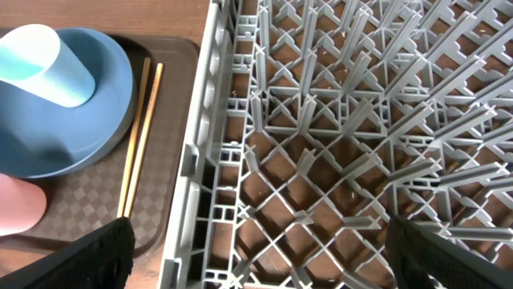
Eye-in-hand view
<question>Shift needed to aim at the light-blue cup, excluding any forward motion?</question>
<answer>223 mm to the left, then 26 mm up</answer>
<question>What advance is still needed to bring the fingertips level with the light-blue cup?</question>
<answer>206 mm</answer>
